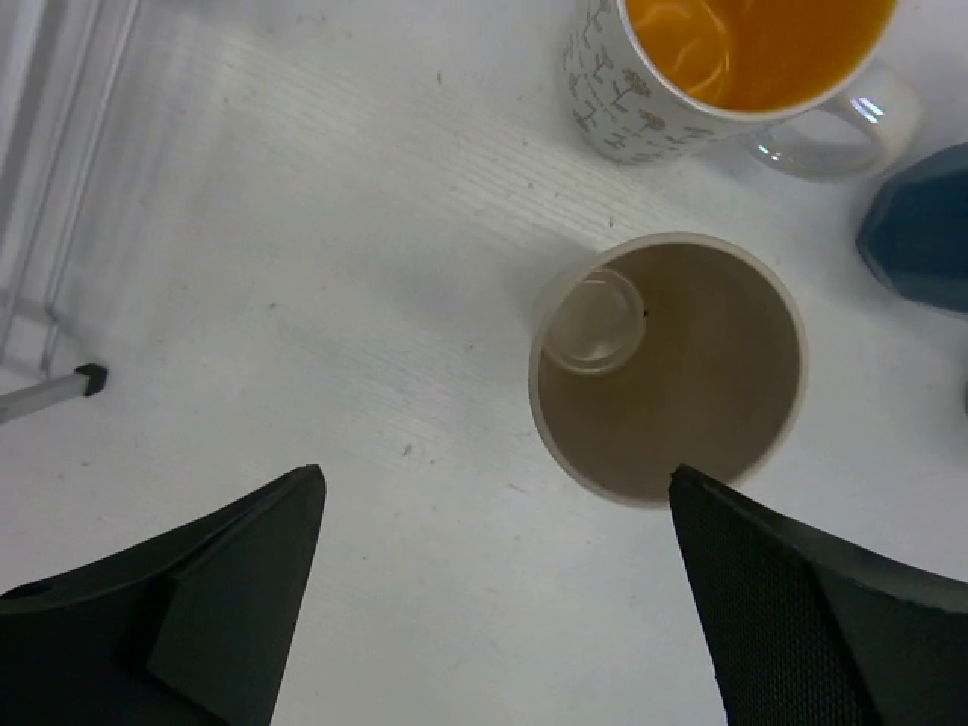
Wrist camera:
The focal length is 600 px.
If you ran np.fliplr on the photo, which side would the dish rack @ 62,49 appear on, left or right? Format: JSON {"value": "right"}
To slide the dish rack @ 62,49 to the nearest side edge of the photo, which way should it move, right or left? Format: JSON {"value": "left"}
